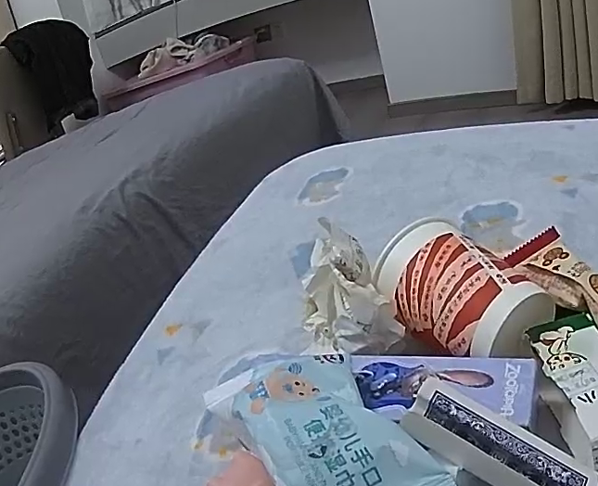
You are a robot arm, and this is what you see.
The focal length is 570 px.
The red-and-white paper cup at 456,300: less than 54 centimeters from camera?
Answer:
yes
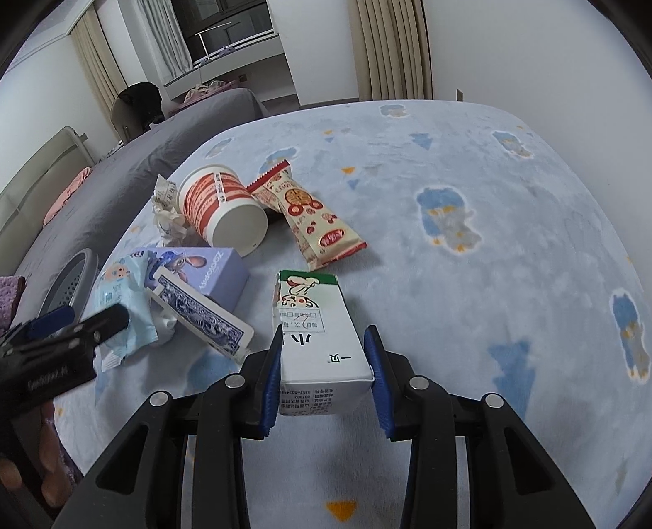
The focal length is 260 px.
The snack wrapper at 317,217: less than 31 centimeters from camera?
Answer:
yes
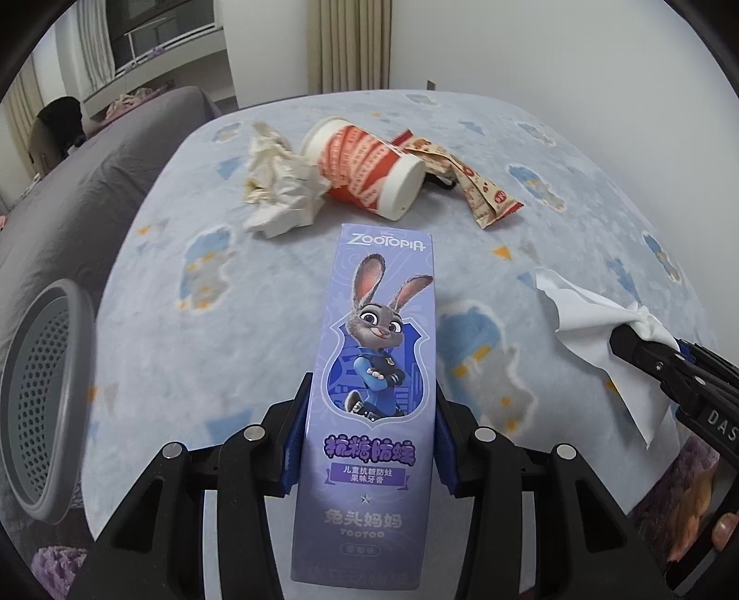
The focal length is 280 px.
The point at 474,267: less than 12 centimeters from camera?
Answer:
no
